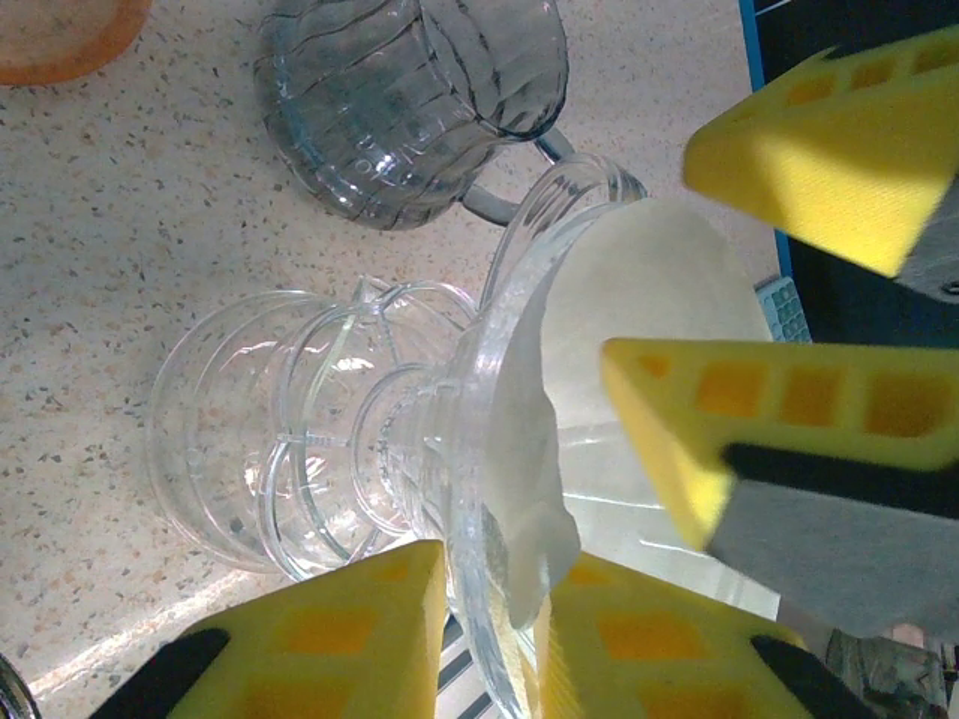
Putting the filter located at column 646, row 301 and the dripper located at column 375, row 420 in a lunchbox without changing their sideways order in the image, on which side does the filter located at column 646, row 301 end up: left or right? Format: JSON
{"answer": "right"}

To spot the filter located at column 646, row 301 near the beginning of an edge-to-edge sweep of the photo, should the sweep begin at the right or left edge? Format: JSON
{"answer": "right"}

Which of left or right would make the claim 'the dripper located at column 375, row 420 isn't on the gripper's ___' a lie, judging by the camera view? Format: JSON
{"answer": "left"}

